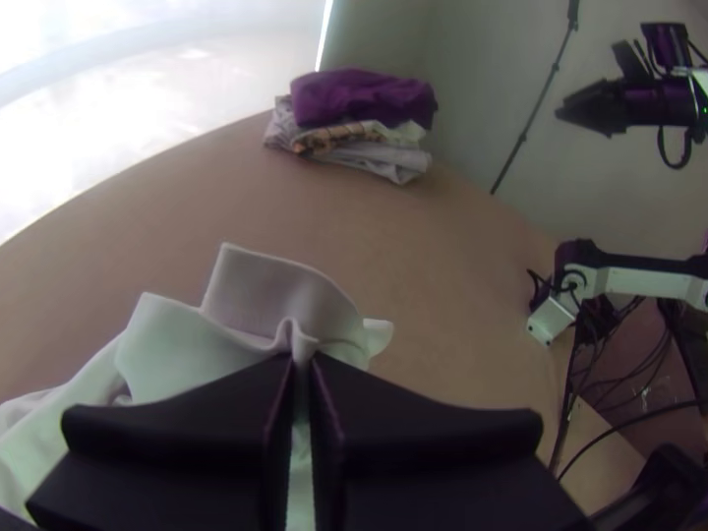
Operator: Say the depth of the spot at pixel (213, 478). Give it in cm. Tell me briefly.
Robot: Somewhere near 3.6 centimeters.
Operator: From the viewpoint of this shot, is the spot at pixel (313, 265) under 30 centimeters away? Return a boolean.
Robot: False
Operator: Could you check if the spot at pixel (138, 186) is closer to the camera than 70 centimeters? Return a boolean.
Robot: True
